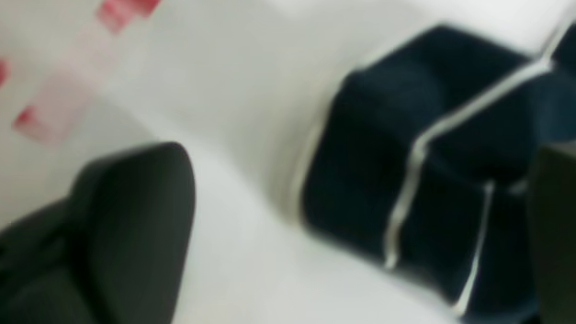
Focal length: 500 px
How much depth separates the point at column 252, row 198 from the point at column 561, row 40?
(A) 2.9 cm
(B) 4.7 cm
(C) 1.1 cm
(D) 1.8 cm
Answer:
B
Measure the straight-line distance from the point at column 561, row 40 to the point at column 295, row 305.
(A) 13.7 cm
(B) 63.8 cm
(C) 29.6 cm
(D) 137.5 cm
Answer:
A
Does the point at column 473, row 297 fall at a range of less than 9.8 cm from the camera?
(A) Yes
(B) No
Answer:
B
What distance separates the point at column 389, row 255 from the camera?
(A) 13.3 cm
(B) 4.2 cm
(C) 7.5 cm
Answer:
A
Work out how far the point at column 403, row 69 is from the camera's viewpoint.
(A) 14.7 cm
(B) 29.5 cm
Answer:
A
